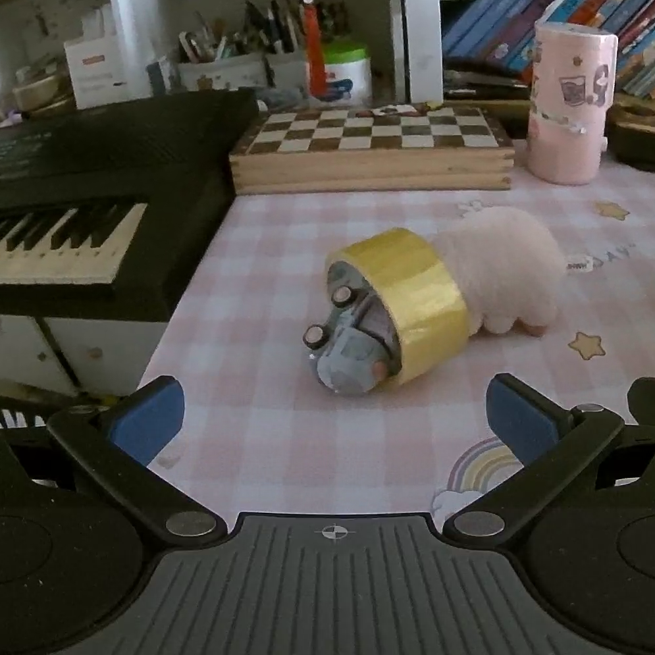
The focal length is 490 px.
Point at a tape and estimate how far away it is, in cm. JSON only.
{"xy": [405, 298], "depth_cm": 24.4}
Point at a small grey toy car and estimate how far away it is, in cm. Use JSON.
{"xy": [345, 347], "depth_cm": 26.2}
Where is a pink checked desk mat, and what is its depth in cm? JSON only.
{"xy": [270, 229], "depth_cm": 44.5}
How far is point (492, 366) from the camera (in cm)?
29.1
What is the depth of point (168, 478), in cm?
24.2
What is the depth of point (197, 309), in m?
0.363
